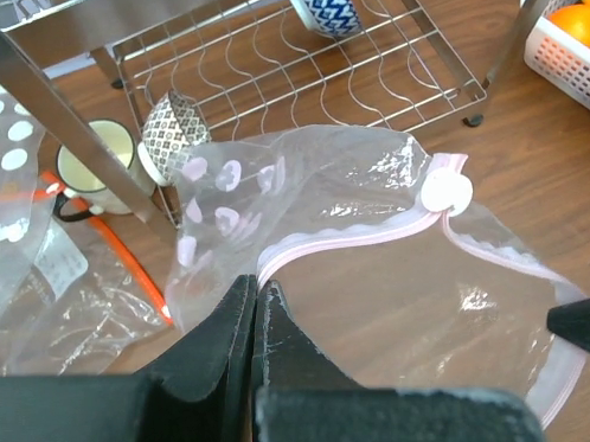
(1) what's the real distance the surface at x=27, y=143 to the surface at x=356, y=120
In metres, please.
Solution: 0.39
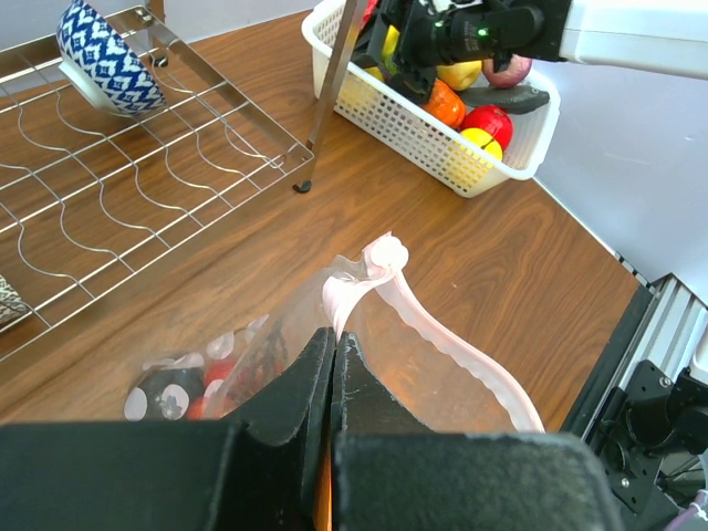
(2) what's the real distance the surface at x=308, y=188 to the surface at x=655, y=335
In metres, please.
Solution: 0.54
